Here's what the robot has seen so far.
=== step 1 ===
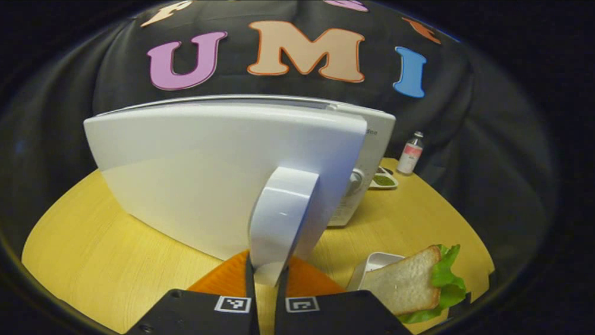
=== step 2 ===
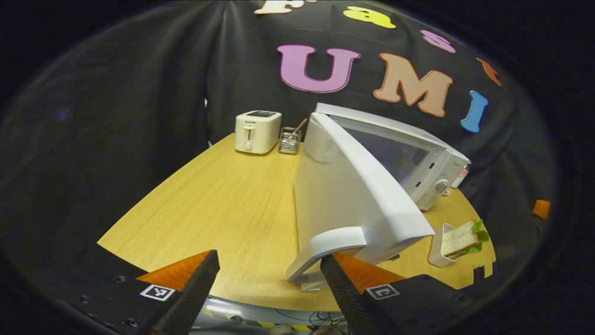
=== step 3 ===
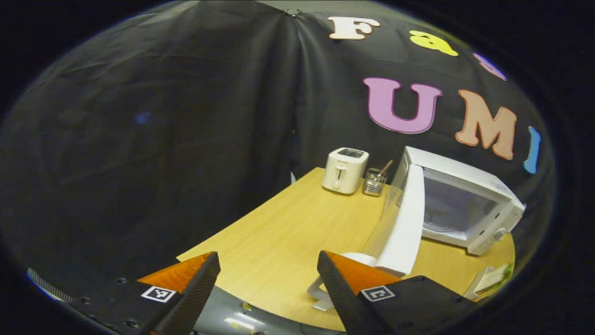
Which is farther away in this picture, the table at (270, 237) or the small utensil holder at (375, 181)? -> The small utensil holder, by depth.
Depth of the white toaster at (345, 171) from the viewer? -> I'd estimate 0.619 meters.
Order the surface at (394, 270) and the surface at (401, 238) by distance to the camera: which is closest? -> The surface at (394, 270) is closest.
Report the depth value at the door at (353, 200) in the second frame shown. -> Roughly 0.162 meters.
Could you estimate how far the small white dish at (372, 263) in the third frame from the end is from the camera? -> Its depth is about 0.240 meters.
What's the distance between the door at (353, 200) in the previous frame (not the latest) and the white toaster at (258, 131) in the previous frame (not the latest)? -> Approximately 0.485 meters.
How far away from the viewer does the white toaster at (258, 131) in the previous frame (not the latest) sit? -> It's about 0.585 meters away.
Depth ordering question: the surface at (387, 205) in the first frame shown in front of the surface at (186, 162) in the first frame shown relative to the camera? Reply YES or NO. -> NO
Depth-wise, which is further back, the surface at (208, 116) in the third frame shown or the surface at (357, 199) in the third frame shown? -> The more distant is the surface at (357, 199) in the third frame shown.
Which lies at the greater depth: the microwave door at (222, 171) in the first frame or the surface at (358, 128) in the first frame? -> The microwave door at (222, 171) in the first frame, by depth.
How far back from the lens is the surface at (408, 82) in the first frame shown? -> About 0.523 meters.
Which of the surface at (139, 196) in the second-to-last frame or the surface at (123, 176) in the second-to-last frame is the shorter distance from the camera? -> The surface at (123, 176) in the second-to-last frame, by the look of it.
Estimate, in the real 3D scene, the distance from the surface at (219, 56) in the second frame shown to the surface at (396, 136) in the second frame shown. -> Estimated: 0.746 meters.
